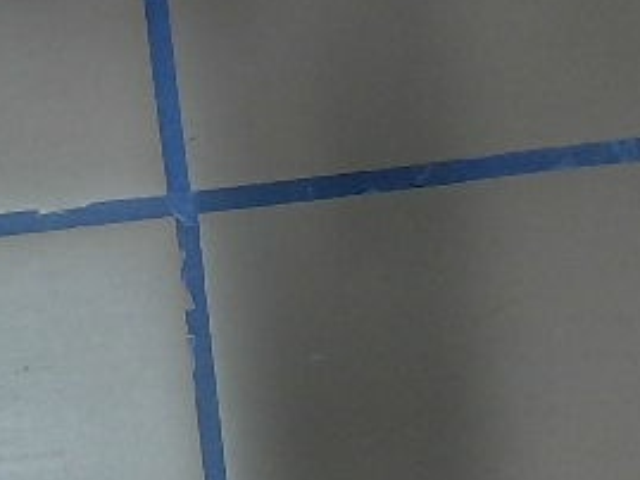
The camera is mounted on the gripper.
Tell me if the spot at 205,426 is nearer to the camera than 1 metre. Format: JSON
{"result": true}
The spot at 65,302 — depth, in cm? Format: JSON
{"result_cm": 48}
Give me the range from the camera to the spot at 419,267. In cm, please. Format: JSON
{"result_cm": 49}
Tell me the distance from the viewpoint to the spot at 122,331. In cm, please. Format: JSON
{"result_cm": 48}
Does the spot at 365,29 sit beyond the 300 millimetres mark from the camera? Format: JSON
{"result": true}
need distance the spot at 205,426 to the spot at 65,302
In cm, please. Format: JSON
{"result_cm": 8}
